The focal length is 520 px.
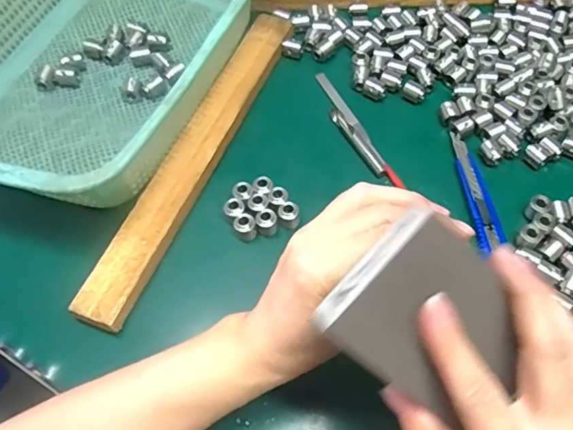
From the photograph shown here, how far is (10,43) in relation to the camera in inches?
19.55

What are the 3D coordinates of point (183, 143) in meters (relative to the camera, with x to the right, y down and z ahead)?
(-0.083, -0.058, 0.435)

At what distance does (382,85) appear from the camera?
466mm

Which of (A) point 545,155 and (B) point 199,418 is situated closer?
(B) point 199,418

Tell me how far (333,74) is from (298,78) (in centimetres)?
3.4

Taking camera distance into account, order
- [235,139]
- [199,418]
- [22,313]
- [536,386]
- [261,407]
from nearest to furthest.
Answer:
[536,386] → [199,418] → [261,407] → [235,139] → [22,313]

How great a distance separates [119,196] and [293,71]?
0.205 metres

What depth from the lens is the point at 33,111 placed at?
47.7cm

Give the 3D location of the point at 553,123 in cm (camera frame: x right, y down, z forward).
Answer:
(22.7, -7.8, 42.5)

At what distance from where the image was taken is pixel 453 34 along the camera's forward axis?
0.487 metres

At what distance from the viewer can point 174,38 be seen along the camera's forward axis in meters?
0.514

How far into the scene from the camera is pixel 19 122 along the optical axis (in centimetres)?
46.6

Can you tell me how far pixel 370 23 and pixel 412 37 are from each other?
4.4cm

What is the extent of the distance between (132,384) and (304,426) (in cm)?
11.1

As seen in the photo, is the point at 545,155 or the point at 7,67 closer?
the point at 545,155

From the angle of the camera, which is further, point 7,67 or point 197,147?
point 7,67

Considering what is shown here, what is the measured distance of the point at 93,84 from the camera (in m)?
0.498

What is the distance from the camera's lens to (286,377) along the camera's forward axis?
0.287 metres

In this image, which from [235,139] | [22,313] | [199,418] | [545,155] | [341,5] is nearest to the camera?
[199,418]

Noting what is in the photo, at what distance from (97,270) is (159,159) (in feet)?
0.327

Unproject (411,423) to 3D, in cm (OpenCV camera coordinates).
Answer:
(5.9, 9.8, 23.5)

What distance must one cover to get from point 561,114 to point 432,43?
135 mm

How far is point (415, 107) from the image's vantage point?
45.9cm
